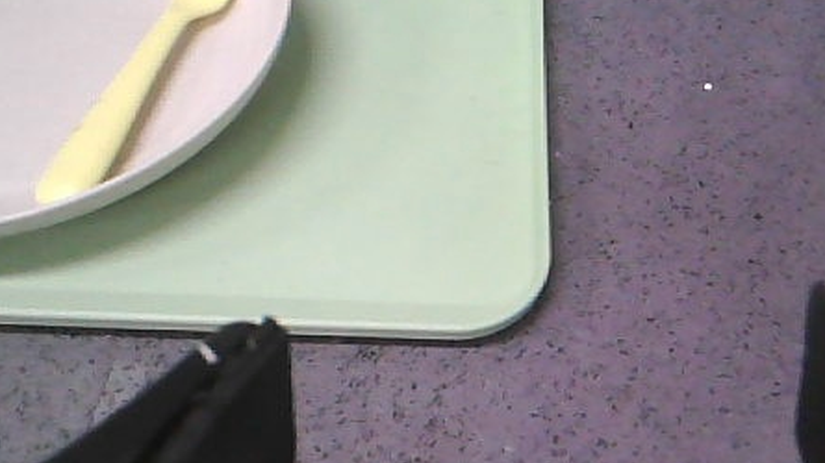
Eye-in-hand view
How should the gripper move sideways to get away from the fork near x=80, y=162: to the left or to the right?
right
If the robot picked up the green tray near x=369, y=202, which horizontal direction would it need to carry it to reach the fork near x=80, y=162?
left
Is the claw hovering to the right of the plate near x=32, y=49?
yes
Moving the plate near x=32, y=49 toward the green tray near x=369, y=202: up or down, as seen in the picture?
down
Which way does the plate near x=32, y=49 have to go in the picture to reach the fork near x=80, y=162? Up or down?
down
